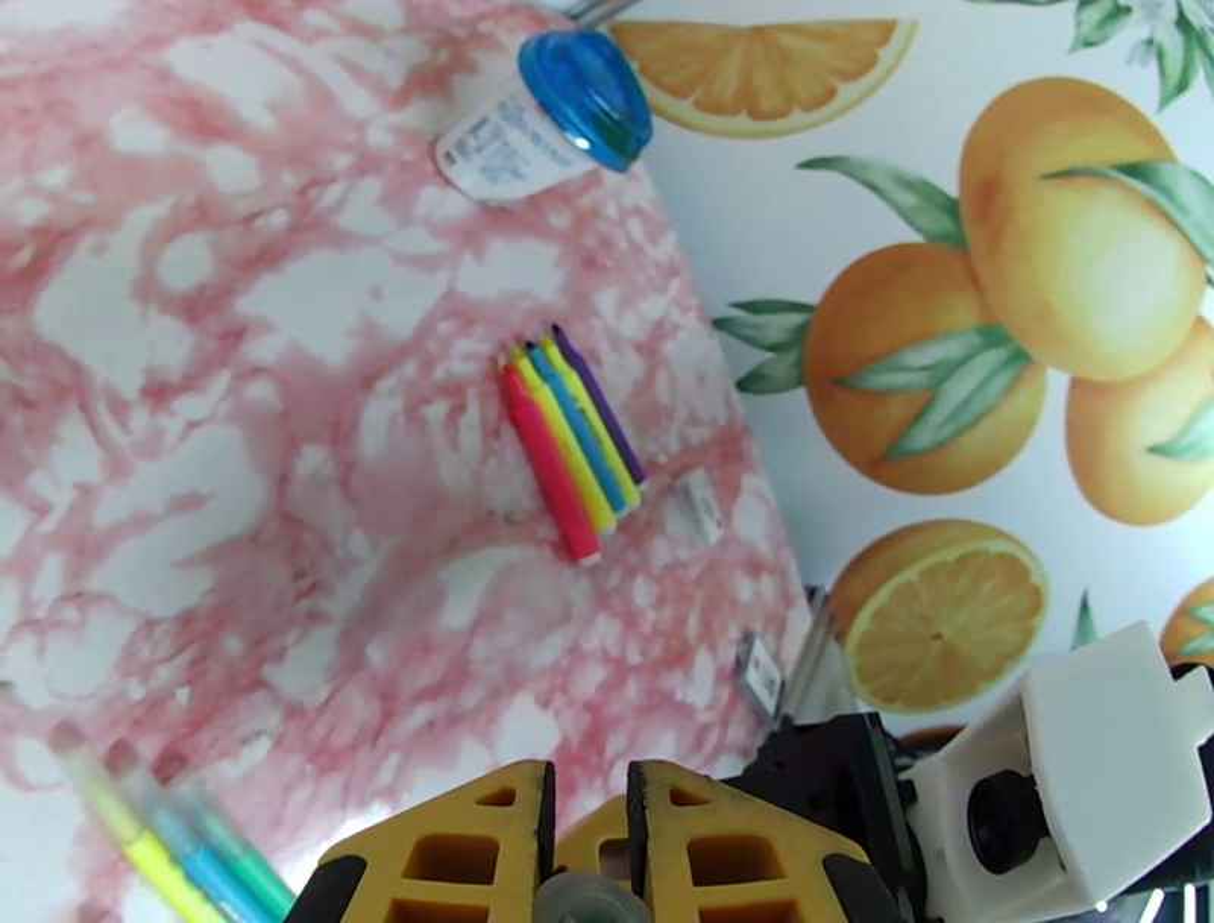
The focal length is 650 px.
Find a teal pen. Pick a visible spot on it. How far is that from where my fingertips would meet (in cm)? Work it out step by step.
Where the fingertips would meet: at (609, 784), depth ≈ 9.0 cm
Teal pen: at (578, 424), depth ≈ 38.2 cm
Ahead = object depth - fingertip depth = 38.2 - 9.0 = 29.2 cm
Right of the fingertips ≈ -1.1 cm
Down from the fingertips ≈ -7.5 cm
Total distance = sqrt(ahead^2 + right^2 + down^2) = sqrt(29.2^2 + (-1.1)^2 + (-7.5)^2) = 30.2 cm
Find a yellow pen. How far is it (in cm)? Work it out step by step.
Pixel: (592, 495)
Opposite edges: (519, 350), (609, 532)
Apparent size = sqrt((609 - 519)^2 + (532 - 350)^2) = 203 px
True size ≈ 11.9 cm
Depth = focal length * true size / apparent size = 650 * 11.9 / 203 = 38.1 cm
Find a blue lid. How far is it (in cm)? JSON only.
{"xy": [578, 75], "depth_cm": 29.5}
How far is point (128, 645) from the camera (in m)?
0.17
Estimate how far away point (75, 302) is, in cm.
17.1
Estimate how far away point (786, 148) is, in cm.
56.7
